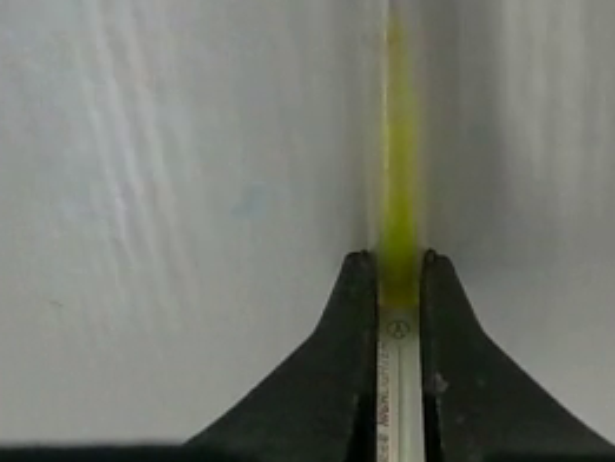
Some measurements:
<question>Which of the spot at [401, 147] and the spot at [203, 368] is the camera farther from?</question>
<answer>the spot at [203, 368]</answer>
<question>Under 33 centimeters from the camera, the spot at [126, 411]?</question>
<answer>yep</answer>
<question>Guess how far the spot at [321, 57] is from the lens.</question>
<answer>13.7 centimeters</answer>
